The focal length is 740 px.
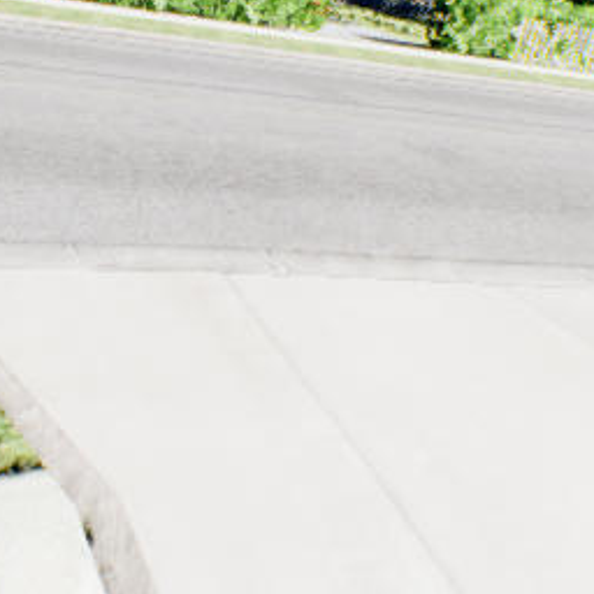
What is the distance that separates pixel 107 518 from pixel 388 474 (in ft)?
4.05

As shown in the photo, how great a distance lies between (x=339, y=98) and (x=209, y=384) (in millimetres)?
8297

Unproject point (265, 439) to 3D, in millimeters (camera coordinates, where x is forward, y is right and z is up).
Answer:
(3328, -160, -568)

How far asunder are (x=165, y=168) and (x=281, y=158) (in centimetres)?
148

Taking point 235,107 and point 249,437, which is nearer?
point 249,437

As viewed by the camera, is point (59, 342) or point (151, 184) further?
point (151, 184)

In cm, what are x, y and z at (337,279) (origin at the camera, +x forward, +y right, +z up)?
(503, 23, 15)

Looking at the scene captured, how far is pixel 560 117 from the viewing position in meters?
13.8

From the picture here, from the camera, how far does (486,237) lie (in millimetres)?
6596

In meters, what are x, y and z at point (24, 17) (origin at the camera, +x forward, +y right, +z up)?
(11.38, -4.58, 4.71)

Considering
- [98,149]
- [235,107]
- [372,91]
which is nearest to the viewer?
[98,149]

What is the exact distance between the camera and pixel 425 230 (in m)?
6.38

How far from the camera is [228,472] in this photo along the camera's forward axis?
121 inches

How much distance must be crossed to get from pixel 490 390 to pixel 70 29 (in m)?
10.3

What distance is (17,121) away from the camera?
6.48 meters

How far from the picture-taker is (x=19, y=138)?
6.08m

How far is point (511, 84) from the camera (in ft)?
54.3

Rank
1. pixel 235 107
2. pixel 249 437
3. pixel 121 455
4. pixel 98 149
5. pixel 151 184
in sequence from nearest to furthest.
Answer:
1. pixel 121 455
2. pixel 249 437
3. pixel 151 184
4. pixel 98 149
5. pixel 235 107

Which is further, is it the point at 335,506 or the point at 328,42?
the point at 328,42

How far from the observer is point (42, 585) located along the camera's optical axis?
7.65 ft

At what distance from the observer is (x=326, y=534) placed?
296cm

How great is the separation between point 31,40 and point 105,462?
917 centimetres

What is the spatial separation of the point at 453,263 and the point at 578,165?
5137mm
